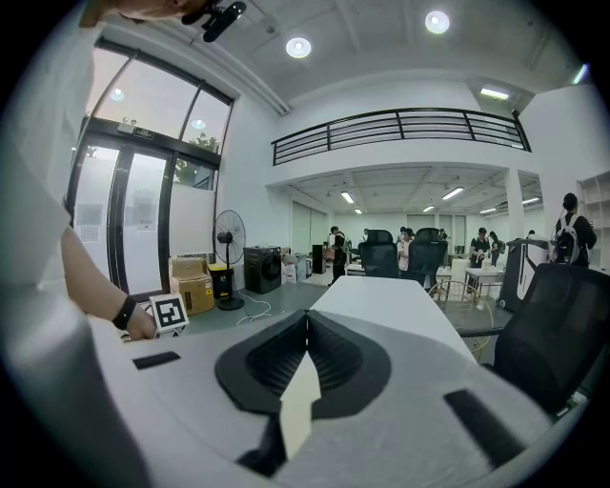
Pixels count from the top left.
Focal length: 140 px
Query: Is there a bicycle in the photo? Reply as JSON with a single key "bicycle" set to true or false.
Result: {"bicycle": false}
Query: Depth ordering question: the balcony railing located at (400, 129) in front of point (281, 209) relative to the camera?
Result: Yes.
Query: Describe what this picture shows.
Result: A fisheye view of a bright, white-walled room with a gripper in the foreground, a white table, black office chairs, a standing fan, and several people in the background beneath an upper level.
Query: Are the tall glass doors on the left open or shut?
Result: They are shut.
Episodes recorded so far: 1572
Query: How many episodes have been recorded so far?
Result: So far, 1572 episodes have been recorded.
